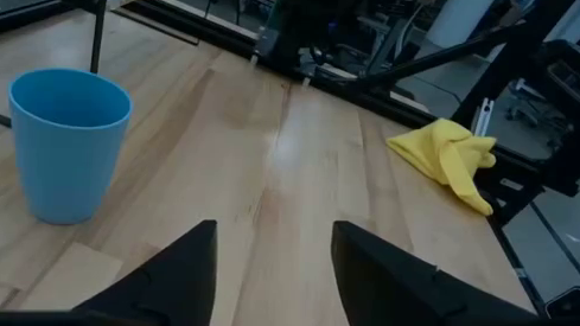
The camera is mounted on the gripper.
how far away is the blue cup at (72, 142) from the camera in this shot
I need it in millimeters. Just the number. 250
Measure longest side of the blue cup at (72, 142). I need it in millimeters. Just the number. 120
